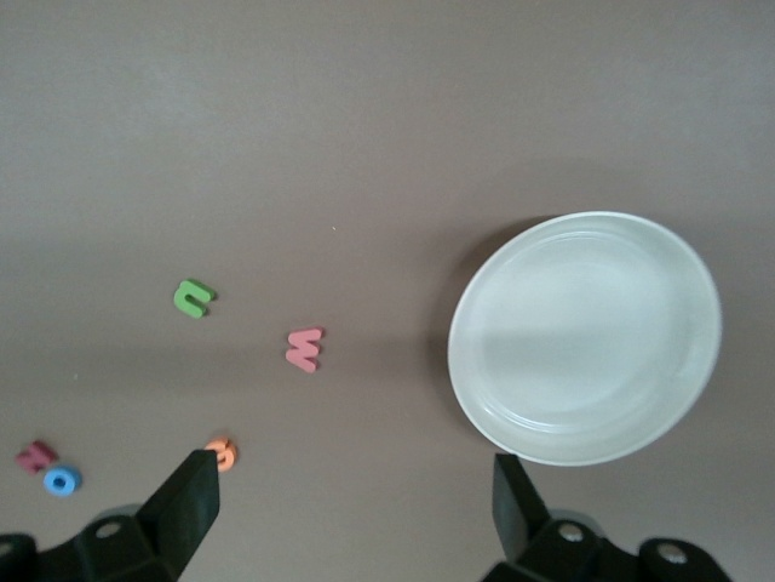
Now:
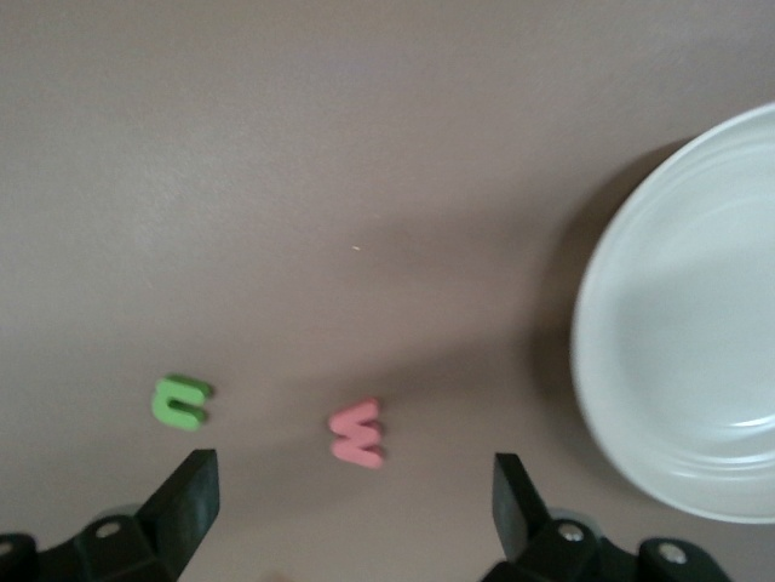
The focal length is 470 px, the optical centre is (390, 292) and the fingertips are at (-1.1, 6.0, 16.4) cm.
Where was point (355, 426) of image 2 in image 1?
[304, 342]
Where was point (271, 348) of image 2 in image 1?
[262, 277]
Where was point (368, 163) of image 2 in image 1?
[355, 175]
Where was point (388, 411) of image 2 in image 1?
[328, 338]
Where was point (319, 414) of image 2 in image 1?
[283, 327]
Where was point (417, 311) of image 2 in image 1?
[362, 278]
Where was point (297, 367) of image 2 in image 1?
[276, 294]
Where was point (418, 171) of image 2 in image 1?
[385, 189]
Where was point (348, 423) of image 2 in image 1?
[300, 339]
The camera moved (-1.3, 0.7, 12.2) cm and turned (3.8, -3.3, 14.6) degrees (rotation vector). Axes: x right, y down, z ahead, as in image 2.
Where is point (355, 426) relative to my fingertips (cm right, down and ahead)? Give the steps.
In image 1: (304, 342)
Lens distortion: small
Without the rotation = (304, 342) rotated by (-3.8, 3.3, -14.6) degrees = (350, 390)
Shift in y = 390 − 426 = -36 px
Pixels from centre = 390 − 292 = 98 px
Depth = (focal length × move down − pixels from centre × move ahead) ÷ shift = (470 × 0.7 − 98 × 12.2) ÷ (-36) = (329 − 1195.6) ÷ (-36) = -866.6 ÷ (-36) = 24.1 cm
Right of the camera = (x − centre x) × depth ÷ focal length = (355 − 390) × 24.1 ÷ 470 = -1.8 cm
Down from the camera = (y − centre y) × depth ÷ focal length = (426 − 292) × 24.1 ÷ 470 = 6.9 cm
From the fingertips = (right, down, depth) − fingertips = (-1.8, 6.9, 24.1) − (-1.1, 6.0, 16.4) = (-0.7, 0.9, 7.7) cm
Between the fingers? no
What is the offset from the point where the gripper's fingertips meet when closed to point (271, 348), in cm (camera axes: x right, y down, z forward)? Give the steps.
In image 1: (262, 277)
Lens distortion: small
Without the rotation = (262, 277) rotated by (-3.8, 3.3, -14.6) degrees = (294, 337)
Shift in x = 294 − 271 = 23 px
Pixels from centre = 294 − 390 = -96 px
Depth = (focal length × move right − pixels from centre × move ahead) ÷ shift = (470 × (-1.3) − (-96) × 12.2) ÷ 23 = (-611 − (-1171.2)) ÷ 23 = 560.2 ÷ 23 = 24.4 cm
Right of the camera = (x − centre x) × depth ÷ focal length = (271 − 390) × 24.4 ÷ 470 = -6.2 cm
Down from the camera = (y − centre y) × depth ÷ focal length = (348 − 292) × 24.4 ÷ 470 = 2.9 cm
From the fingertips = (right, down, depth) − fingertips = (-6.2, 2.9, 24.4) − (-1.1, 6.0, 16.4) = (-5.1, -3.1, 8.0) cm
Between the fingers? no
